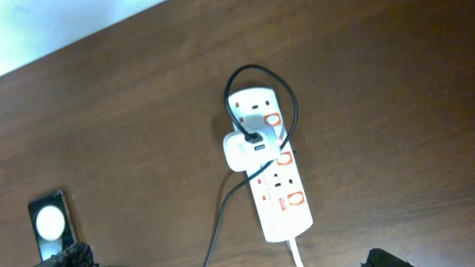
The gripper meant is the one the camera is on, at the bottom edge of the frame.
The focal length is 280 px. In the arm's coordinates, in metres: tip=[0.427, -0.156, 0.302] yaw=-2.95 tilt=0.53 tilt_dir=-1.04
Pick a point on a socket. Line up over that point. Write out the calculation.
Socket: at (278, 188)
Where the gripper would land: (274, 198)
Offset right in the picture ≈ 0.005 m
Offset up in the picture ≈ 0.013 m
Picture right, in the arm's axes = (cos(yaw), sin(yaw)) = (cos(-2.95), sin(-2.95)) = (-0.982, -0.190)
Picture up, in the arm's axes = (-sin(yaw), cos(yaw)) = (0.190, -0.982)
Move = offset right × picture right + offset up × picture up = 0.005 × (-0.982, -0.190) + 0.013 × (0.190, -0.982) = (-0.002, -0.014) m
Target = tip + move = (0.427, -0.156) + (-0.002, -0.014) = (0.425, -0.170) m
Distance to move = √((-0.002)² + (-0.014)²) = 0.014 m
Lined up before the move (within 0.02 m)? 0.014 < 0.02, so yes
